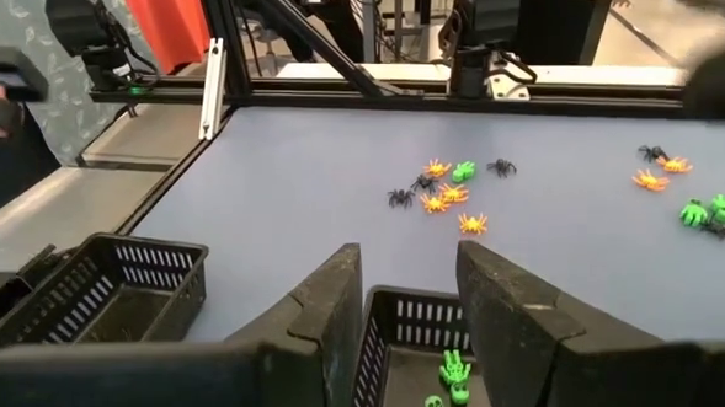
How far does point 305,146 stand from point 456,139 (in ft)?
0.648

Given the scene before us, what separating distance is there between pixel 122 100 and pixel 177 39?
247.8 cm

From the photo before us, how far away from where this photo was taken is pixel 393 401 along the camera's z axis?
268mm

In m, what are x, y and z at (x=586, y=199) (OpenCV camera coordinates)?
(0.235, -0.004, 0.413)

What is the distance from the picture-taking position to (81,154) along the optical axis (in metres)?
2.084

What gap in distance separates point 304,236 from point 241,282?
0.074m

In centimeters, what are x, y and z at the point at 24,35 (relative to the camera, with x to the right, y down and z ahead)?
(-145.0, -72.2, 170.9)

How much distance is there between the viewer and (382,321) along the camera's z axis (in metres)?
0.284

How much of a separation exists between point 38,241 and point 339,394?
77.86 inches

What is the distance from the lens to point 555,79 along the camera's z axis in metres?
0.623

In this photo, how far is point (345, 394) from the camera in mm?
82

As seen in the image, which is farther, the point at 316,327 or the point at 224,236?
the point at 224,236

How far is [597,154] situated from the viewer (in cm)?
47.3

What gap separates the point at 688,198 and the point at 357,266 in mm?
459

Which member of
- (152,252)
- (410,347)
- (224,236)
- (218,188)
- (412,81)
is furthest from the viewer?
(412,81)

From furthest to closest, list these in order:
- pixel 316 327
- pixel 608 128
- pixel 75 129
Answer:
pixel 75 129 > pixel 608 128 > pixel 316 327

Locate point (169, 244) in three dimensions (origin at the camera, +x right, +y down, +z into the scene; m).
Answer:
(-0.155, 0.032, 0.323)

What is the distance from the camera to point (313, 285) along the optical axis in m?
0.078

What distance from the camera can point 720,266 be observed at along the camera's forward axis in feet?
1.100

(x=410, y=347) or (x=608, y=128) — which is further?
(x=608, y=128)

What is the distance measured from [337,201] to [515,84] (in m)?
0.338

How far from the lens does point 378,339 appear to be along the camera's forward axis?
0.278m
